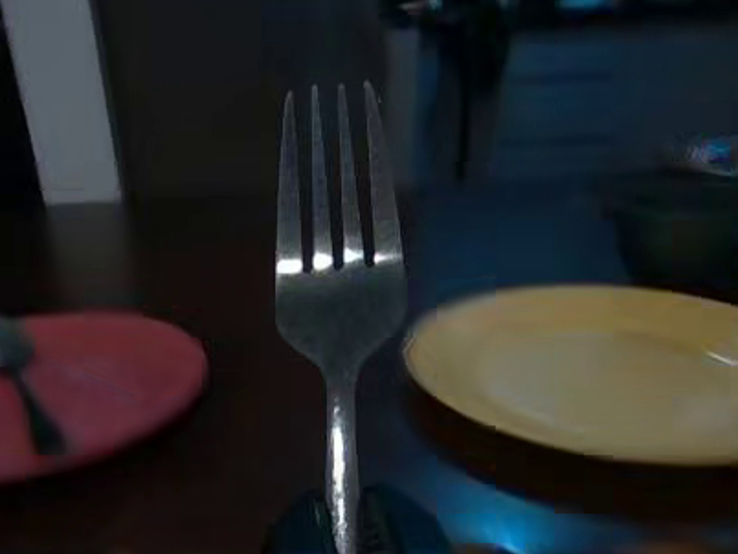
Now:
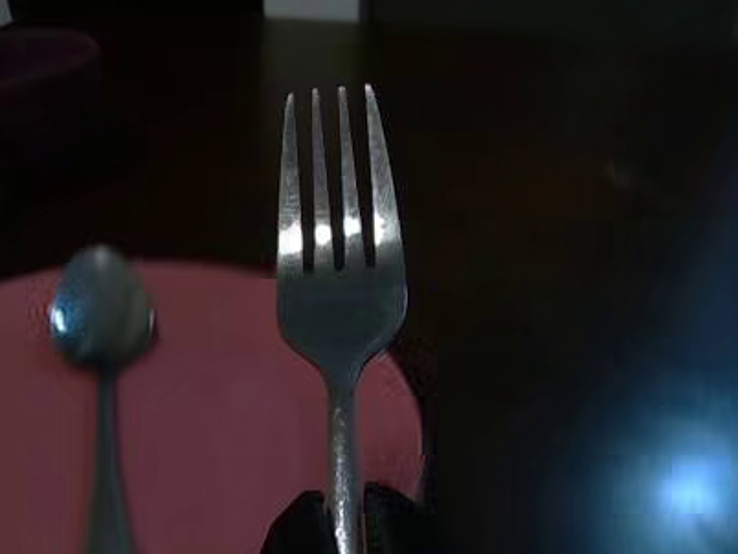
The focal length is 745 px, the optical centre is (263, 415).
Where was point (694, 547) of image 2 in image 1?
hidden
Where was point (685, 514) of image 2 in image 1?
hidden
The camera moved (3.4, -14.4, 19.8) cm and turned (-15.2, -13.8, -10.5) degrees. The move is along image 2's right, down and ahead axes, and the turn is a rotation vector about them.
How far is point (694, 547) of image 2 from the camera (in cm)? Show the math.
Match in image 1: hidden, so can't triangulate
Depth by eye: about 22.7 cm
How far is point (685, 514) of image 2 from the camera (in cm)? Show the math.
Match in image 1: hidden, so can't triangulate
Depth by eye: about 23.7 cm
